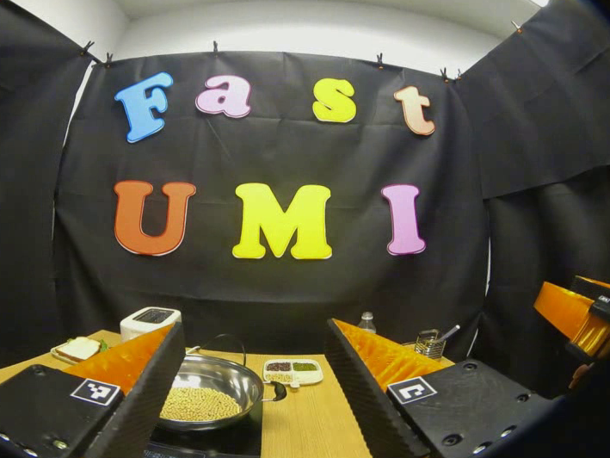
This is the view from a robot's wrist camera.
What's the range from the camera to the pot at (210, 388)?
458 millimetres

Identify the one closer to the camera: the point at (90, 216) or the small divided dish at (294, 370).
the small divided dish at (294, 370)

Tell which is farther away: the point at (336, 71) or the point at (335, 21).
the point at (335, 21)

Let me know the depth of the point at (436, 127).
1100 millimetres

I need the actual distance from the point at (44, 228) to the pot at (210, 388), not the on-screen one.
823 millimetres

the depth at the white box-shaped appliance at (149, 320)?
594 millimetres

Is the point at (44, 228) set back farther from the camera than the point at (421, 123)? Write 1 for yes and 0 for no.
0

